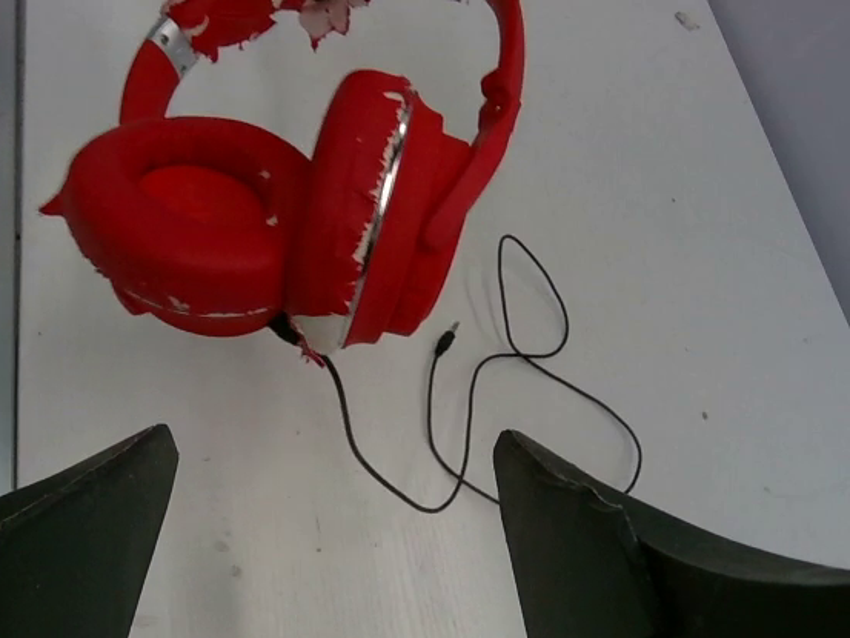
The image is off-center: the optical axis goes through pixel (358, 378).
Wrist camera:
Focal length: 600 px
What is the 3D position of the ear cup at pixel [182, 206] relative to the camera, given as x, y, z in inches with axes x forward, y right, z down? (7.7, -2.3, -2.2)
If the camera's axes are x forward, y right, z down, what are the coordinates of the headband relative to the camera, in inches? (10.3, -2.9, -6.0)
